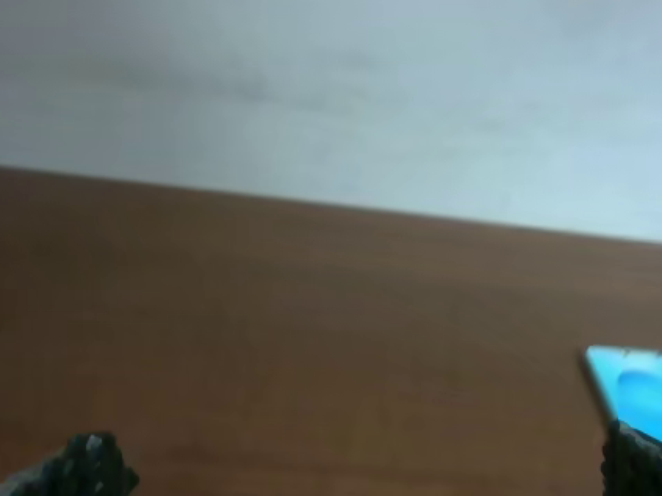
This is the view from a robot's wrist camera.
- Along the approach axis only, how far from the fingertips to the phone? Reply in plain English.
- 0.222 m from the fingertips.
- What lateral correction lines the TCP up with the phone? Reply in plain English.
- About 0.203 m to the right.
